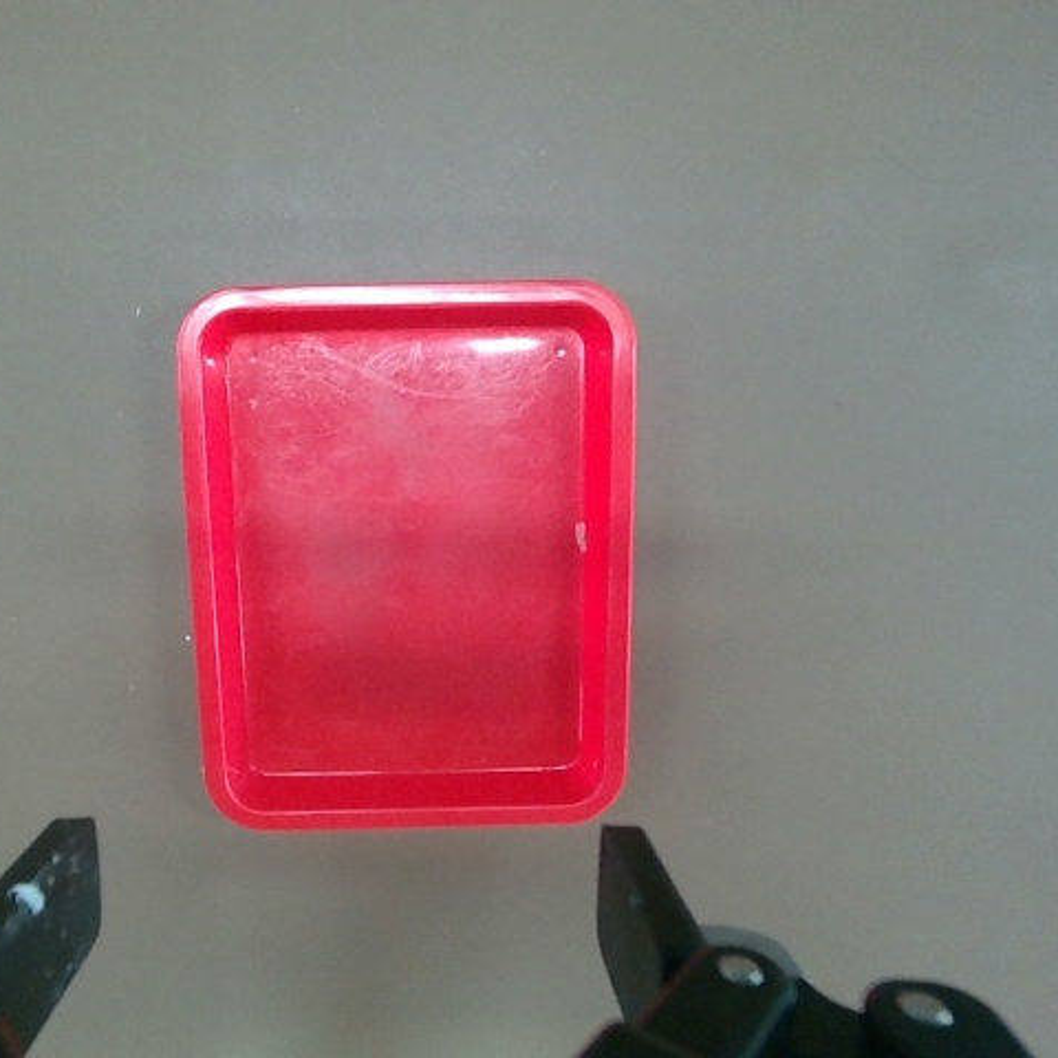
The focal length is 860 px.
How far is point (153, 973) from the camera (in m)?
0.592
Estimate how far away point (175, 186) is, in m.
0.506
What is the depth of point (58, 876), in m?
0.133
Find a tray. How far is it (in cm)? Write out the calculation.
Pixel: (411, 452)
Edge pixels: (404, 287), (418, 822)
Span in pixels = sqrt((418 - 404)^2 + (822 - 287)^2) = 535 px
Real span ≈ 33.0 cm
Distance = focal length * real span / span in pixels = 860 * 33.0 / 535 = 53.0 cm
